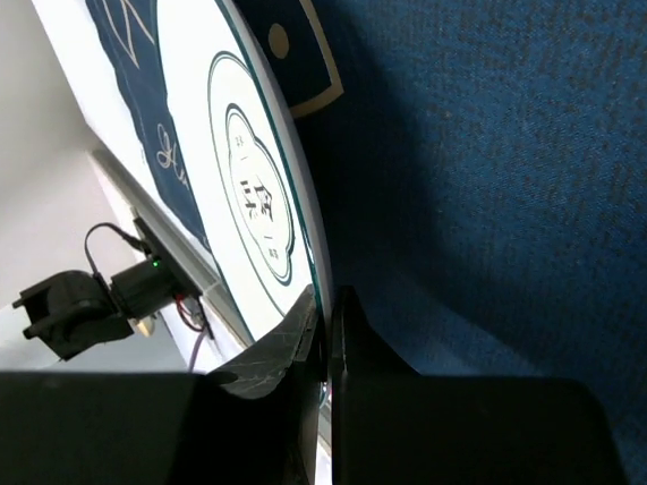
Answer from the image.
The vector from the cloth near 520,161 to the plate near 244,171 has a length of 5.3 inches.
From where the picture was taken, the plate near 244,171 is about 7.9 inches away.
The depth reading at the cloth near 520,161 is 3.6 inches.
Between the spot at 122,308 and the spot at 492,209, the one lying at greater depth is the spot at 122,308.
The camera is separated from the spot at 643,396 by 3.7 inches.
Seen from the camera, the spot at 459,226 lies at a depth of 4.5 inches.
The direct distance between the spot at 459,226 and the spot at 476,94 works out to 1.4 inches.
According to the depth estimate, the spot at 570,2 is 2.7 inches from the camera.
